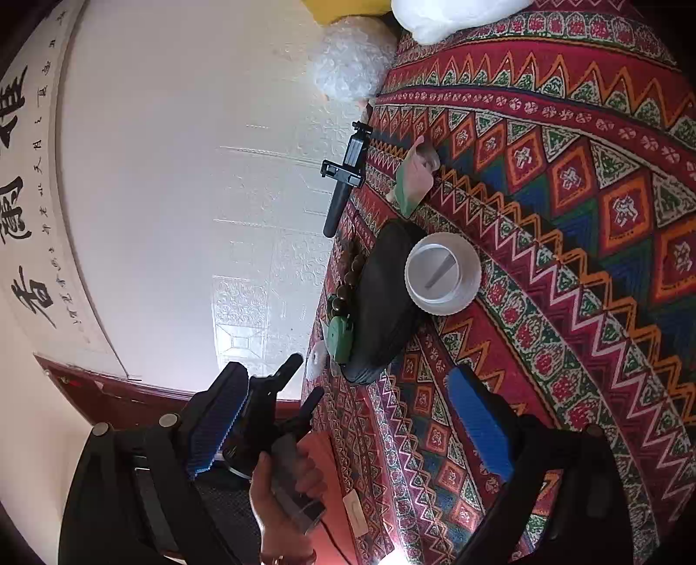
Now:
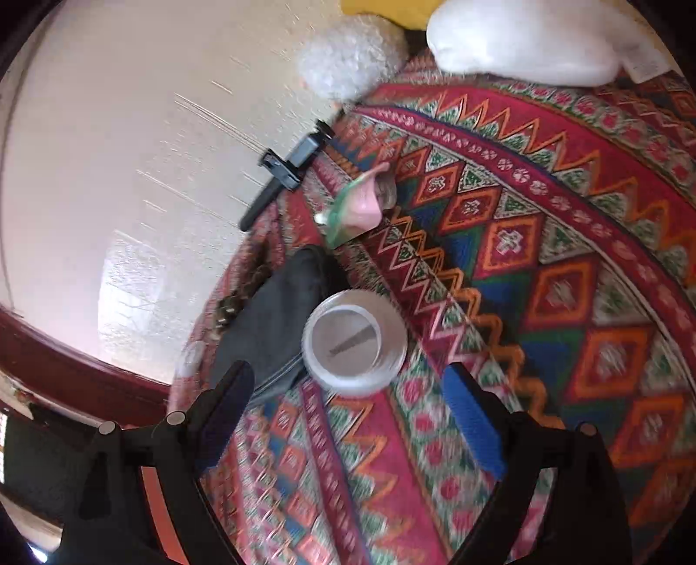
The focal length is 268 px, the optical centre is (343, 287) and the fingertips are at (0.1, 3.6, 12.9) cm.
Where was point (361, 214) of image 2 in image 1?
[418, 182]
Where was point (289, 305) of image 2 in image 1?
[388, 270]
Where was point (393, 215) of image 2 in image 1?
[442, 173]
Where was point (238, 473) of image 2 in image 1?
[378, 436]
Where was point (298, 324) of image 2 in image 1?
[400, 279]
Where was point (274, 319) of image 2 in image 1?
[379, 287]
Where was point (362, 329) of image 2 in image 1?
[444, 259]
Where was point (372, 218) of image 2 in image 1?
[427, 182]
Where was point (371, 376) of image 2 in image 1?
[461, 289]
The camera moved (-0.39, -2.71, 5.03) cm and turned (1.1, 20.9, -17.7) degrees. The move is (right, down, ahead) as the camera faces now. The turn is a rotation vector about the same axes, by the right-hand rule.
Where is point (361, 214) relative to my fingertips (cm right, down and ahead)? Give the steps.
In image 1: (418, 182)
Lens distortion: too large to triangulate
Estimated depth ≈ 20.5 cm
Right of the camera = (x − centre x) × depth ÷ focal length = (361 − 343) × 20.5 ÷ 268 = 1.4 cm
Down from the camera = (y − centre y) × depth ÷ focal length = (214 − 287) × 20.5 ÷ 268 = -5.6 cm
From the fingertips = (right, down, depth) − fingertips = (1.4, -5.6, 20.5) − (0.1, 3.6, 12.9) = (1.3, -9.2, 7.6) cm
Between the fingers? no
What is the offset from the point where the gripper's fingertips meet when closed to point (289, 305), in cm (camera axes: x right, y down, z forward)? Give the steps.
In image 1: (388, 270)
Lens distortion: small
With the camera's turn undone = (388, 270) rotated by (-1.1, -20.9, 17.7) degrees = (293, 274)
Shift in y = 274 − 305 = -31 px
Pixels from centre = 274 − 287 = -13 px
Depth = (focal length × move down − pixels from centre × move ahead) ÷ shift = (268 × (-2.71) − (-13) × 5.03) ÷ (-31) = (-726.28 − (-65.39)) ÷ (-31) = -660.89 ÷ (-31) = 21.3 cm
Right of the camera = (x − centre x) × depth ÷ focal length = (289 − 343) × 21.3 ÷ 268 = -4.3 cm
Down from the camera = (y − centre y) × depth ÷ focal length = (305 − 287) × 21.3 ÷ 268 = 1.4 cm
From the fingertips = (right, down, depth) − fingertips = (-4.3, 1.4, 21.3) − (0.1, 3.6, 12.9) = (-4.4, -2.2, 8.4) cm
Between the fingers? no
